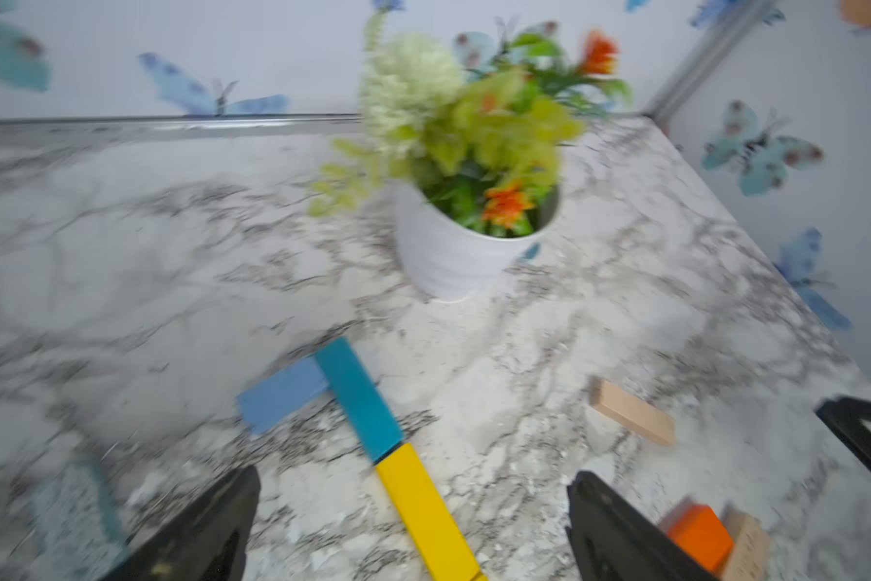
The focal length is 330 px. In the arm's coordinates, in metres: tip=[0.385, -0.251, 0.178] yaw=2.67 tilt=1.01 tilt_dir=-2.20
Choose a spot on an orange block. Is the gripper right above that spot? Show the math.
Orange block: pixel (700, 534)
Where the gripper would land: (353, 494)
Offset right in the image ≈ 0.285 m
Offset up in the image ≈ -0.028 m
Image right, in the arm's axes = (cos(yaw), sin(yaw)) = (cos(2.67), sin(2.67)) = (-0.891, 0.454)
Image up, in the arm's axes = (-sin(yaw), cos(yaw)) = (-0.454, -0.891)
Move = offset right × image right + offset up × image up = 0.285 × (-0.891, 0.454) + (-0.028) × (-0.454, -0.891) = (-0.241, 0.154) m
Target = tip + move = (0.385, -0.251) + (-0.241, 0.154) = (0.144, -0.097) m
Length of the move = √((-0.241)² + 0.154²) = 0.286 m
Lined up (within 0.02 m)? 0.286 ≥ 0.02, so no
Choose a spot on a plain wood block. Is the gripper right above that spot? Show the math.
Plain wood block: pixel (622, 406)
Where the gripper would land: (353, 494)
Offset right in the image ≈ 0.238 m
Offset up in the image ≈ 0.065 m
Image right, in the arm's axes = (cos(yaw), sin(yaw)) = (cos(2.67), sin(2.67)) = (-0.891, 0.454)
Image up, in the arm's axes = (-sin(yaw), cos(yaw)) = (-0.454, -0.891)
Move = offset right × image right + offset up × image up = 0.238 × (-0.891, 0.454) + 0.065 × (-0.454, -0.891) = (-0.242, 0.050) m
Target = tip + move = (0.385, -0.251) + (-0.242, 0.050) = (0.143, -0.201) m
Length of the move = √((-0.242)² + 0.050²) = 0.247 m
Lined up (within 0.02 m)? 0.247 ≥ 0.02, so no
